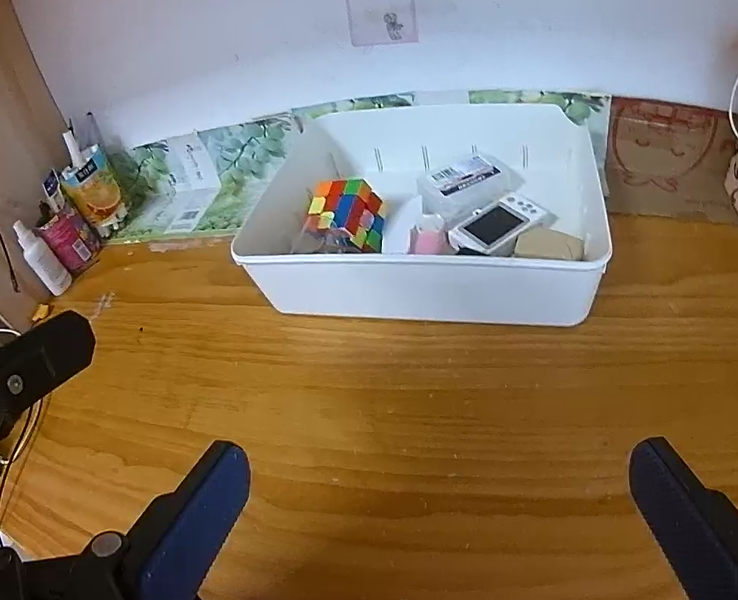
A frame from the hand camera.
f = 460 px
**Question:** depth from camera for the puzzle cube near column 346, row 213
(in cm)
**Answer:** ~41.4 cm

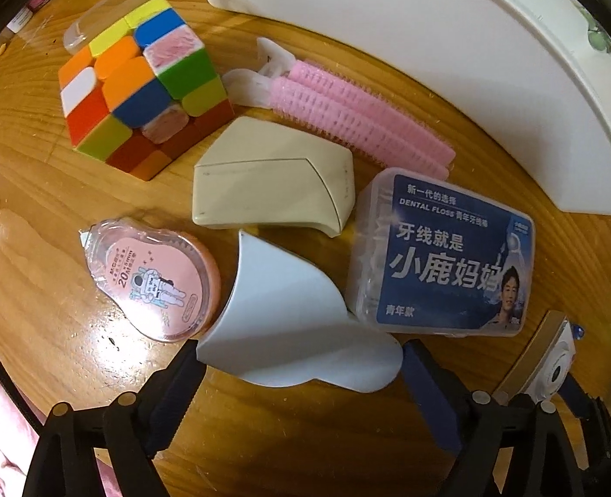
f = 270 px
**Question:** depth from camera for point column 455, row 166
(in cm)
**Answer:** ~12.2 cm

